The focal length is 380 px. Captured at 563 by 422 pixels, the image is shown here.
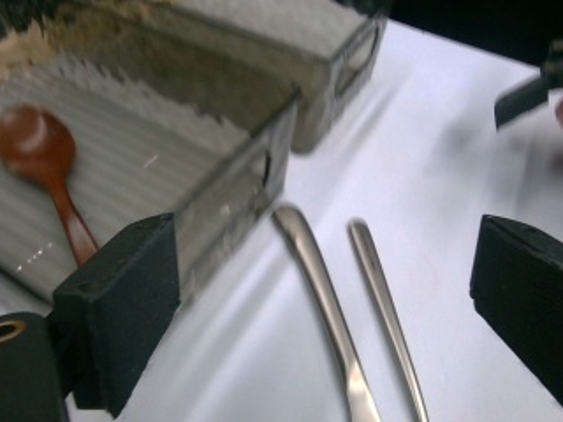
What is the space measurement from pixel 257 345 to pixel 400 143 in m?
0.20

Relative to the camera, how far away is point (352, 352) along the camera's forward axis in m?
0.19

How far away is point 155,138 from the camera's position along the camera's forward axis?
27.8 cm

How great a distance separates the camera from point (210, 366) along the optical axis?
0.592 ft

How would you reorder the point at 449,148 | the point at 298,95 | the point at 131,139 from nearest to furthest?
1. the point at 298,95
2. the point at 131,139
3. the point at 449,148

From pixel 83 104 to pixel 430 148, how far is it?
273 millimetres

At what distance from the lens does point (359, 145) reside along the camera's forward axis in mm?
298

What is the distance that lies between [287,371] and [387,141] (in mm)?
198

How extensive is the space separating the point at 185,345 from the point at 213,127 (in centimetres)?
14.2

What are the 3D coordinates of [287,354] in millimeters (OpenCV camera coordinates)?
(3, 71, 187)

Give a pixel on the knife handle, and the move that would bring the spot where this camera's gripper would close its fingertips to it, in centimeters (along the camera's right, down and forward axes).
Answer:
(319, 282), offset (0.8, 3.2, 9.7)

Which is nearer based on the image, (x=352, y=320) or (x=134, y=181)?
(x=352, y=320)

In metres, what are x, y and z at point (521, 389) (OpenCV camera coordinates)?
(0.121, 0.090, 0.188)

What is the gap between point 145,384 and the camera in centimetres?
17.3

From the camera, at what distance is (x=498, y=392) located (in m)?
0.19

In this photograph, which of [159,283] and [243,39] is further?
[243,39]

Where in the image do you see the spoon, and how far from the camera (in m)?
[37,146], 0.235 m

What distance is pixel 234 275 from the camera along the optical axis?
0.21 meters

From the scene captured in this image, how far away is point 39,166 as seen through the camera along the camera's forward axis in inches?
9.06
